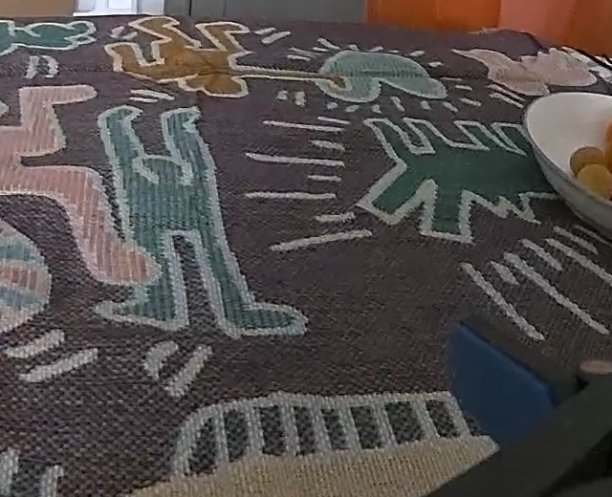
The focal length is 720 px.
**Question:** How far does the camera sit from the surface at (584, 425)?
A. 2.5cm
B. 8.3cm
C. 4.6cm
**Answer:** B.

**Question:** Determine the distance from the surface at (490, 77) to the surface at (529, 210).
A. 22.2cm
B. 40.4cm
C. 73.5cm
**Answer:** A.

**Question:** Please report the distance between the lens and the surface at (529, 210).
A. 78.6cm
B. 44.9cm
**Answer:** B.

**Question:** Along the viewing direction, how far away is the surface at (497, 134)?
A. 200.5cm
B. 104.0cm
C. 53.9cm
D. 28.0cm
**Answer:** C.

